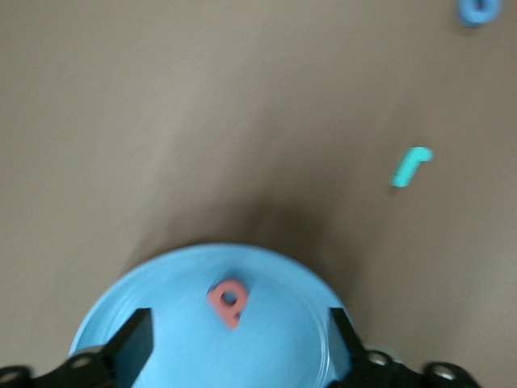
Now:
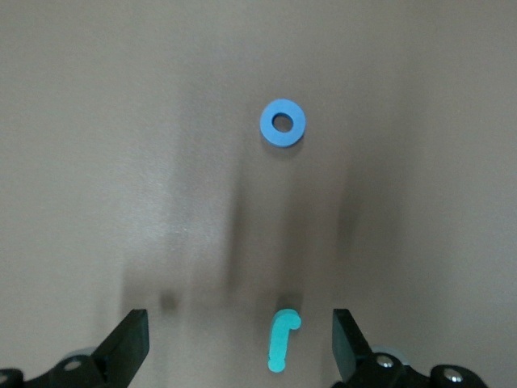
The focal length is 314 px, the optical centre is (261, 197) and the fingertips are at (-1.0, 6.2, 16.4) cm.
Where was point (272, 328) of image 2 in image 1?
[404, 157]
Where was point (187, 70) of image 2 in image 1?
out of view
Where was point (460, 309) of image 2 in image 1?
out of view
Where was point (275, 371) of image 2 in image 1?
[395, 186]
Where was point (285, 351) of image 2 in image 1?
[411, 174]
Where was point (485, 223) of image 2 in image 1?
out of view
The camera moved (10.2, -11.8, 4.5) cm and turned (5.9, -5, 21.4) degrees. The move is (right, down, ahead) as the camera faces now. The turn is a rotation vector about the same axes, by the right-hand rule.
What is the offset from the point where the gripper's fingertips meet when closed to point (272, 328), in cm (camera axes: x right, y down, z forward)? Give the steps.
In image 1: (404, 157)
Lens distortion: small
With the camera's turn undone = (404, 157) rotated by (-5.9, 5, -21.4) degrees = (416, 132)
Parallax in y = 132 - 328 = -196 px
Pixels from centre = 132 - 197 = -65 px
Depth = (focal length * move down - pixels from centre * move ahead) / parallax = (314 * (-11.8) - (-65) * 4.5) / (-196) = (-3705.2 - (-292.5)) / (-196) = -3412.7 / (-196) = 17.4 cm
Right of the camera = (x - centre x) * depth / focal length = (272 - 261) * 17.4 / 314 = 0.6 cm
Down from the camera = (y - centre y) * depth / focal length = (328 - 197) * 17.4 / 314 = 7.3 cm
Offset = (right, down, depth) - fingertips = (0.6, 7.3, 17.4) - (-1.0, 6.2, 16.4) = (1.6, 1.1, 1.0) cm
Between the fingers? maybe
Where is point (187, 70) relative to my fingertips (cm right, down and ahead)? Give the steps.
In image 1: out of view, so can't triangulate
Depth ~ 17.4 cm
Right of the camera = (x - centre x) * depth / focal length = (187 - 261) * 17.4 / 314 = -4.1 cm
Down from the camera = (y - centre y) * depth / focal length = (70 - 197) * 17.4 / 314 = -7.0 cm
Offset = (right, down, depth) - fingertips = (-4.1, -7.0, 17.4) - (-1.0, 6.2, 16.4) = (-3.1, -13.2, 1.0) cm
Between the fingers? no
